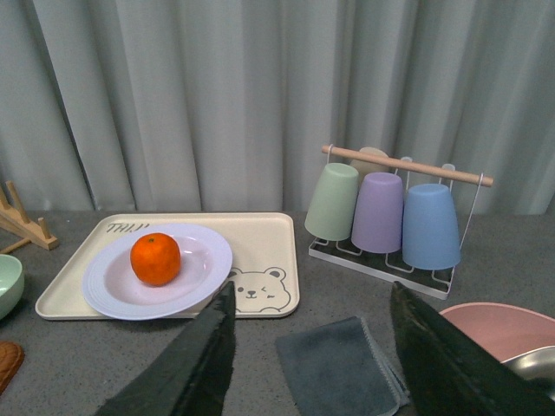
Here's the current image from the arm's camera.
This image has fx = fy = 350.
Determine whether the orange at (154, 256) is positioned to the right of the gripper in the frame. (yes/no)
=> No.
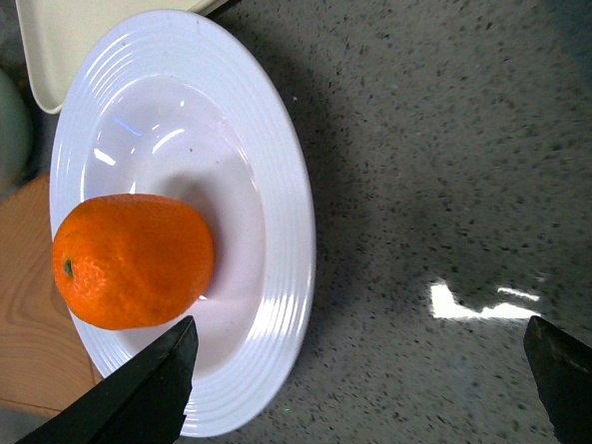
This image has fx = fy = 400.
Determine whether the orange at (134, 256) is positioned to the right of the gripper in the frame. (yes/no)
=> No.
